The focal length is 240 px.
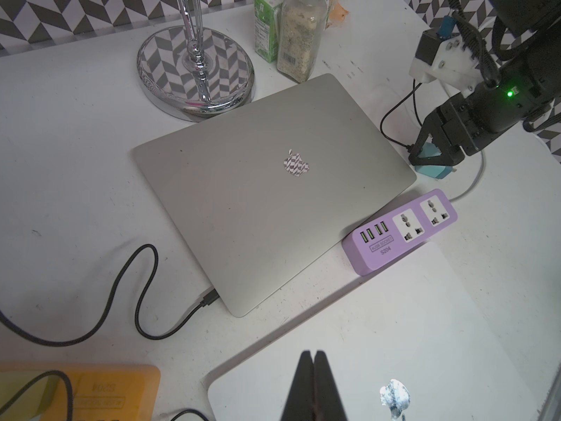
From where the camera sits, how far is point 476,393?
0.23 metres

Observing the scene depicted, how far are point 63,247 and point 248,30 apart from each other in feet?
1.26

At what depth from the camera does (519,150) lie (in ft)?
1.34

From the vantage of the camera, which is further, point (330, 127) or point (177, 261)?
point (330, 127)

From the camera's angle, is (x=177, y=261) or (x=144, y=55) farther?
(x=144, y=55)

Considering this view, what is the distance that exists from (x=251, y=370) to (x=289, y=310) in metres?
0.06

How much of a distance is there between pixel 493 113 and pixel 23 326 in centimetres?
47.6

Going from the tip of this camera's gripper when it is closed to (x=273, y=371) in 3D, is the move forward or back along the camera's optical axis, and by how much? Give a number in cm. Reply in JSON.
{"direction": "forward", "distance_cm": 12.3}

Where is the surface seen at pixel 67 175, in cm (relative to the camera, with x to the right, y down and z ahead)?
(-22.9, -3.5, 27.3)

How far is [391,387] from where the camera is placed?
22.4cm

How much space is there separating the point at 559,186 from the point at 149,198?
0.66 metres

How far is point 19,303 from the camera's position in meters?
0.22

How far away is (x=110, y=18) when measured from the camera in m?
0.37

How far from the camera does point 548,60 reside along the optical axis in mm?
187

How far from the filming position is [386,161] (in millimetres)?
324

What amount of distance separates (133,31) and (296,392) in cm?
47.0

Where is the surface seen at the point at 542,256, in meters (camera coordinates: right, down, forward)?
(0.396, 0.064, 0.326)

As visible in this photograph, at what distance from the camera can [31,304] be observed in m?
0.22

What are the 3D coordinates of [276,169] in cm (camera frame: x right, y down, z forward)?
(-0.3, -4.6, 29.6)

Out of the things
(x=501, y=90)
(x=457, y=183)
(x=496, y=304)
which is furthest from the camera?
(x=457, y=183)

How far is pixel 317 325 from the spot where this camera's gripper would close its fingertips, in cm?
15.9

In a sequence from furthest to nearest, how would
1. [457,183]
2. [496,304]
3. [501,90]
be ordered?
[457,183]
[496,304]
[501,90]

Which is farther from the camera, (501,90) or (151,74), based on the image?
(151,74)

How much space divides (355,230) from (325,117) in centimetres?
16.8

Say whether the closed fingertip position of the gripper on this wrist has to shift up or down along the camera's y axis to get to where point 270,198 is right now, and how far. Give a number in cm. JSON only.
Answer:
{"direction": "up", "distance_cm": 6.7}

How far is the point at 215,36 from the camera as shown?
352mm

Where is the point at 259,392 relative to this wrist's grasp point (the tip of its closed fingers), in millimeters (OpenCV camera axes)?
(-25, 100, 115)
